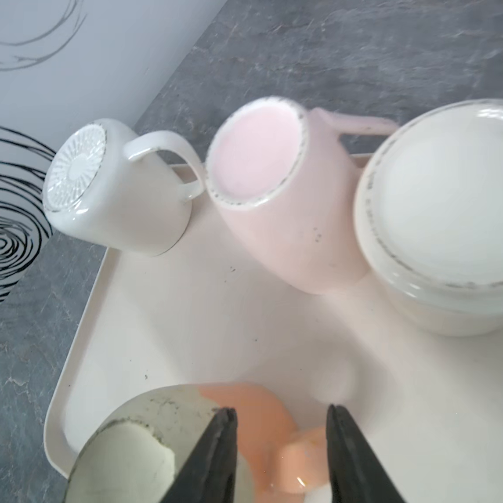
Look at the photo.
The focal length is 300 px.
If sunlight bounced off a mirror at the pink mug at column 280, row 197 and landed on the large white mug at column 475, row 210, which way in the frame would the reflected light travel, left or right?
A. right
B. left
=> A.
If the pink mug at column 280, row 197 and the large white mug at column 475, row 210 traded places in a tray, with the pink mug at column 280, row 197 moving to where the large white mug at column 475, row 210 is, which way in the image would the pink mug at column 280, row 197 move, left or right?
A. right
B. left
=> A.
